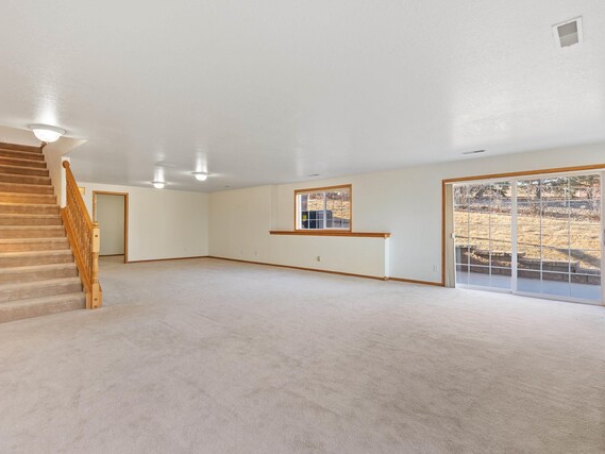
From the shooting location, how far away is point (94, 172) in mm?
7364

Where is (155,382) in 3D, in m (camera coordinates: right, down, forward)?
(-1.05, 1.12, 2.38)

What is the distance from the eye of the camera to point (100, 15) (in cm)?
184

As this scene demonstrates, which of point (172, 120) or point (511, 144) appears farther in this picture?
point (511, 144)

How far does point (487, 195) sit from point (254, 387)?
5194mm

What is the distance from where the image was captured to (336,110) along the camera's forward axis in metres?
3.31

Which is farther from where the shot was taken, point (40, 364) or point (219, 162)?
point (219, 162)

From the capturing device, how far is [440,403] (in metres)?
2.08

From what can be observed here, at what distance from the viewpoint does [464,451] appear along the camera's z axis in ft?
5.38

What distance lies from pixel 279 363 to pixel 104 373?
1.32m

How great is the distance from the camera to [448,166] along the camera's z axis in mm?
5943

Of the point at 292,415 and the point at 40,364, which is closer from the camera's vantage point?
the point at 292,415

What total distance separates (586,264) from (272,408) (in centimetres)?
521

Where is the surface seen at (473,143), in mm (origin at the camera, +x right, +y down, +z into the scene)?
(2406, -1179, 4527)

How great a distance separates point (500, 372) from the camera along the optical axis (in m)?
2.50

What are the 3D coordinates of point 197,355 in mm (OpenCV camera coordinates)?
(-909, 1114, 2852)

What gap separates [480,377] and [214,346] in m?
2.25

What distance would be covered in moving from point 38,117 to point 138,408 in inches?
133

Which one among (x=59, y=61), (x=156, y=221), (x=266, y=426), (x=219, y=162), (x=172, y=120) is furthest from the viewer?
(x=156, y=221)

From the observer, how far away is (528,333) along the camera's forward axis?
3411 mm

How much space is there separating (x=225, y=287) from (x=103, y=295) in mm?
1909

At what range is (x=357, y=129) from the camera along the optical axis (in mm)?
3971

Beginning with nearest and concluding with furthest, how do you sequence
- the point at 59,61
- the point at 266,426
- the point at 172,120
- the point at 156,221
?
the point at 266,426 < the point at 59,61 < the point at 172,120 < the point at 156,221
